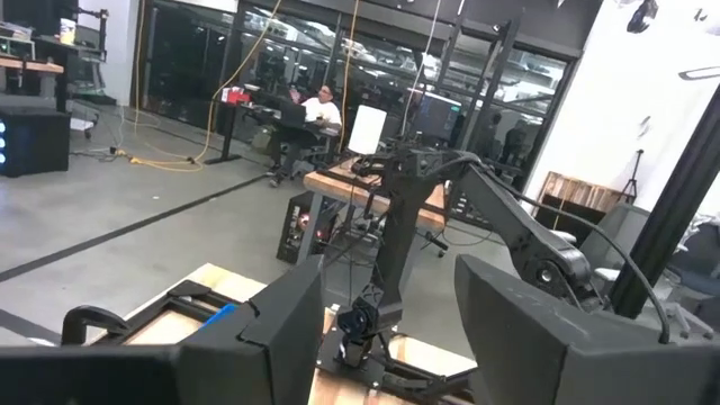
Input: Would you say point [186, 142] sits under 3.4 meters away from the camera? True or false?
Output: false
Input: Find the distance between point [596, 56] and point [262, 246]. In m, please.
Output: 3.97
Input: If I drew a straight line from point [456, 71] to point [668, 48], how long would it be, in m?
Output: 2.05
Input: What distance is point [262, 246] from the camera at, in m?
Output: 2.92
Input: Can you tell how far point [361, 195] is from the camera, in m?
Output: 1.90
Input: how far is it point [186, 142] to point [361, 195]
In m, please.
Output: 4.08
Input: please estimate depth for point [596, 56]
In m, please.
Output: 3.88
